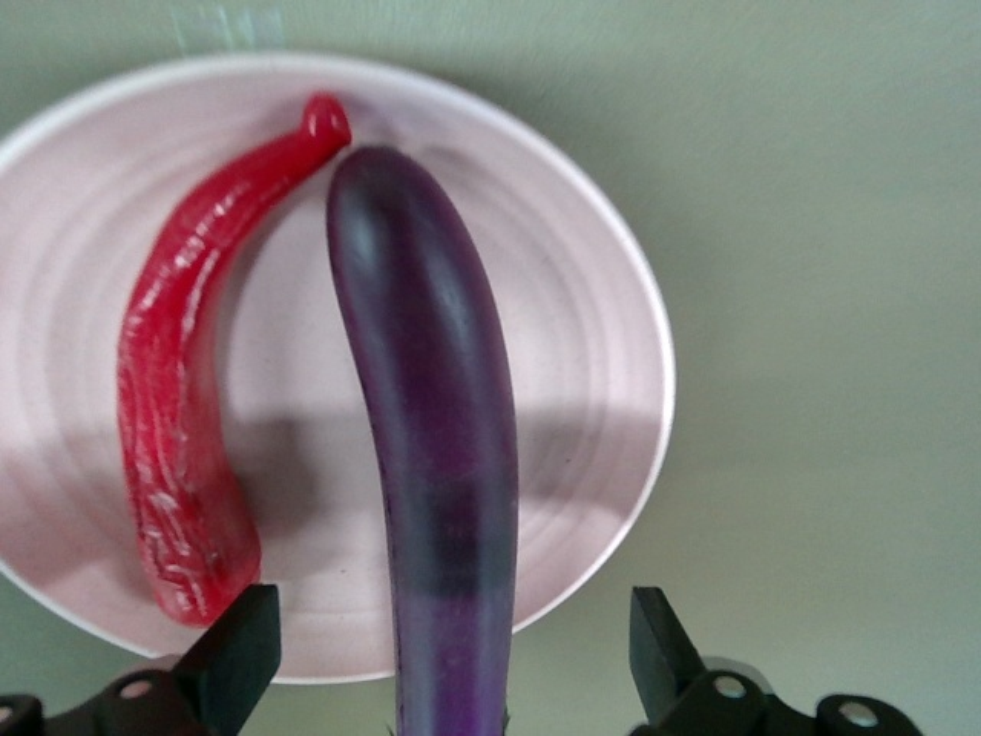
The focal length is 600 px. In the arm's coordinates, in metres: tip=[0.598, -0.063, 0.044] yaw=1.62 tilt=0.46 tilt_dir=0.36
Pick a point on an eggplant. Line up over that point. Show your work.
Eggplant: at (437, 460)
Where the gripper would land: (457, 599)
Offset right in the image ≈ -0.002 m
Offset up in the image ≈ 0.045 m
Image right, in the arm's axes = (cos(yaw), sin(yaw)) = (cos(1.62), sin(1.62)) = (-0.049, 0.999)
Image up, in the arm's axes = (-sin(yaw), cos(yaw)) = (-0.999, -0.049)
Move = offset right × image right + offset up × image up = -0.002 × (-0.049, 0.999) + 0.045 × (-0.999, -0.049) = (-0.045, -0.004) m
New position = tip + move = (0.598, -0.063) + (-0.045, -0.004) = (0.553, -0.067) m
Length of the move = √((-0.045)² + (-0.004)²) = 0.045 m
Lined up already (within 0.02 m)? 0.045 ≥ 0.02, so no
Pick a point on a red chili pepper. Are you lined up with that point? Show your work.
Red chili pepper: at (184, 431)
Where the gripper would land: (457, 599)
Offset right in the image ≈ -0.070 m
Offset up in the image ≈ 0.042 m
Image right, in the arm's axes = (cos(yaw), sin(yaw)) = (cos(1.62), sin(1.62)) = (-0.049, 0.999)
Image up, in the arm's axes = (-sin(yaw), cos(yaw)) = (-0.999, -0.049)
Move = offset right × image right + offset up × image up = -0.070 × (-0.049, 0.999) + 0.042 × (-0.999, -0.049) = (-0.039, -0.072) m
New position = tip + move = (0.598, -0.063) + (-0.039, -0.072) = (0.559, -0.135) m
Length of the move = √((-0.039)² + (-0.072)²) = 0.082 m
Lined up (within 0.02 m)? 0.082 ≥ 0.02, so no
